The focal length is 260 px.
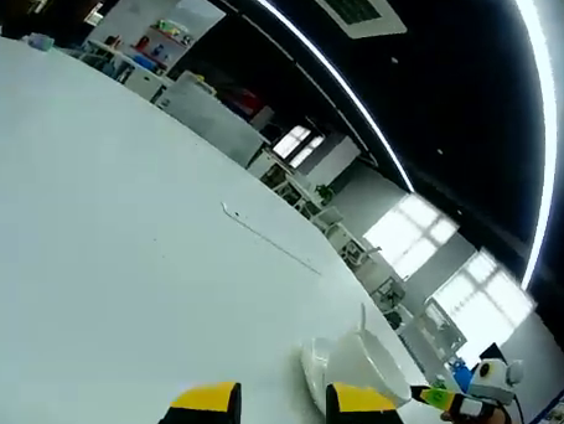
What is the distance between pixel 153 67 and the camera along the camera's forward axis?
9.039 feet

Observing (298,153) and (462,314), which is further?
(298,153)

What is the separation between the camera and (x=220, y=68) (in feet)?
15.28

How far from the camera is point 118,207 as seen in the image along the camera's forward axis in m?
0.23

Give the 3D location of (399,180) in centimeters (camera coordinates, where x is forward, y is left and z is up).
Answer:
(577.0, -275.9, 84.7)

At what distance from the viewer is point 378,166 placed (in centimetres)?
631.4

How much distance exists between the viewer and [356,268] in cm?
472.6

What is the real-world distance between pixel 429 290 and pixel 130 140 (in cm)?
515.2

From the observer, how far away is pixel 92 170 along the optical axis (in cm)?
24.0

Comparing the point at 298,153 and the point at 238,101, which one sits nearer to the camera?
the point at 238,101

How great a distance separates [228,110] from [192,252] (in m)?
0.94

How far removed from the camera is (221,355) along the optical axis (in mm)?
178

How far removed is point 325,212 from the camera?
13.159ft

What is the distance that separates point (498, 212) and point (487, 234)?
2.951 feet

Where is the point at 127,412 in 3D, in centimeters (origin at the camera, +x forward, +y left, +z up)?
(8.7, 8.1, -9.7)

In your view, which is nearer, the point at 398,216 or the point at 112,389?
the point at 112,389

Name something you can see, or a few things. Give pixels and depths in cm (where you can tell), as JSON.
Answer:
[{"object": "white saucer", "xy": [314, 373], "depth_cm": 19.8}, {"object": "thin spoon handle", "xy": [363, 316]}, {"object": "white cup", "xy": [366, 361], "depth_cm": 17.4}, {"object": "white bench", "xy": [46, 256]}]

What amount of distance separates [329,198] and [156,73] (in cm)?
377.7
